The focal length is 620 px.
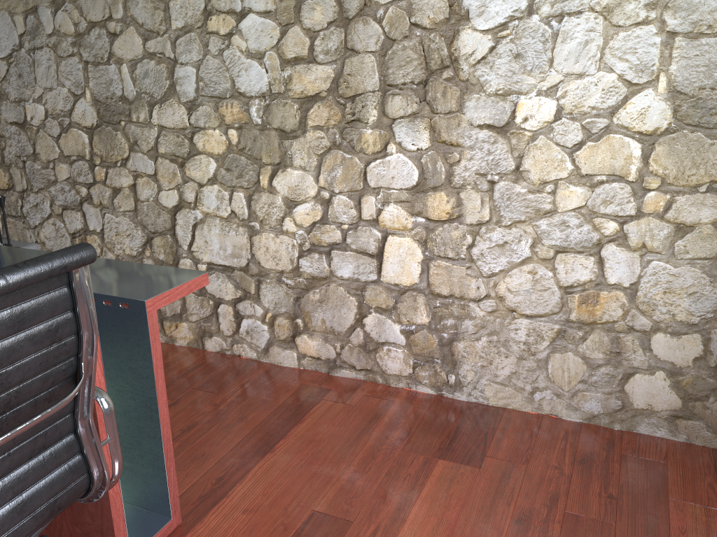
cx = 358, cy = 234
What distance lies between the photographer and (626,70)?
6.59ft

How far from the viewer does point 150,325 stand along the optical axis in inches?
66.6

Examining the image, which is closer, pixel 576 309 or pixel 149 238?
pixel 576 309

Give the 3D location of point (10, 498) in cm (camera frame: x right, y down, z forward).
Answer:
(-65, 50, 116)

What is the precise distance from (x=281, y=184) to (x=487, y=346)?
1084 mm

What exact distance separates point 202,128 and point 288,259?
0.70 m

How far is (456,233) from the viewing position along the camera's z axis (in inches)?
93.8

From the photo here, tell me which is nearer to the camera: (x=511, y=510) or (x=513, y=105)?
(x=511, y=510)

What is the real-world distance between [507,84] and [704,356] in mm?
1158

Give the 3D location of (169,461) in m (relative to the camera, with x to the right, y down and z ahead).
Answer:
(-0.55, 0.66, 1.81)

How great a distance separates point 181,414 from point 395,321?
0.94 metres

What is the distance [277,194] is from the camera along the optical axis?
2677mm

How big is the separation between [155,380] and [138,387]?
0.07 metres

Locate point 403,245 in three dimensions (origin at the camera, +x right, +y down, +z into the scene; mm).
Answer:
(181, 45, 2481)

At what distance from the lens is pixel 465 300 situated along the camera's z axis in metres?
2.44

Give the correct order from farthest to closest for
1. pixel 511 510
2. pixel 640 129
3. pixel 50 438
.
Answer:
pixel 640 129, pixel 511 510, pixel 50 438

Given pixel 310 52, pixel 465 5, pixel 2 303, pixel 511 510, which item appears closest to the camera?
pixel 2 303

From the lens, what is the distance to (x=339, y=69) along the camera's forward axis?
243cm

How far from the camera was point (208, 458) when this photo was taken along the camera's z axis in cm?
220

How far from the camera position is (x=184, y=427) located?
2402mm

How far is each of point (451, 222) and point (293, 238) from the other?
0.72 meters

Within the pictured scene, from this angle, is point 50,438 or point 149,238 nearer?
point 50,438

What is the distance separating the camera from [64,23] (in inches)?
116
